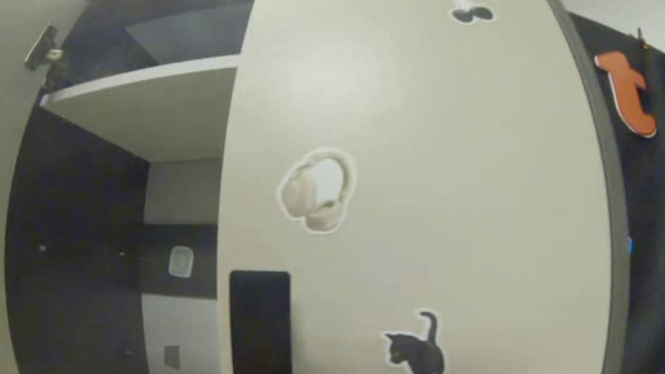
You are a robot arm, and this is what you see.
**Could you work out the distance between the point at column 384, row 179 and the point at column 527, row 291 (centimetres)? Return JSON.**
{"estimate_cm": 10.4}

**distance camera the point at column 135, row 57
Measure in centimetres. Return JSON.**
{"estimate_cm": 43.0}

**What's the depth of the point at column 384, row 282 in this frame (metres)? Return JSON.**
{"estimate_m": 0.167}

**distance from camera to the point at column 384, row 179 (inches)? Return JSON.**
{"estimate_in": 7.1}

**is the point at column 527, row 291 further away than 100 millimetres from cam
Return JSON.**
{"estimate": true}

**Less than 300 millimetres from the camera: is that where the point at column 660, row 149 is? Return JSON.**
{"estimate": false}

